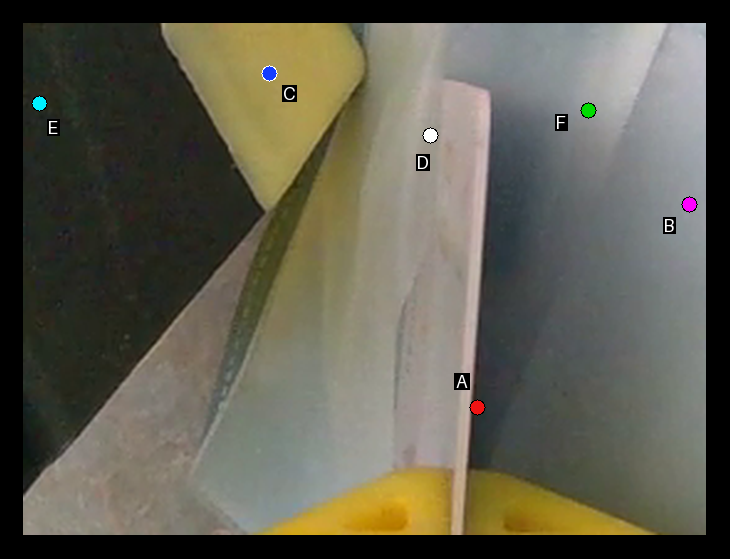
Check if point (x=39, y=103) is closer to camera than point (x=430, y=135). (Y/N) Y.
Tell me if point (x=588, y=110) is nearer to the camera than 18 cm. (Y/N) Y.
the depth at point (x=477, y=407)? Approx. 12.1 cm.
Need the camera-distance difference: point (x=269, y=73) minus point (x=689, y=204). Approx. 2.8 cm.
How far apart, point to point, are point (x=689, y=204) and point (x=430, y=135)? Approx. 4.7 cm.
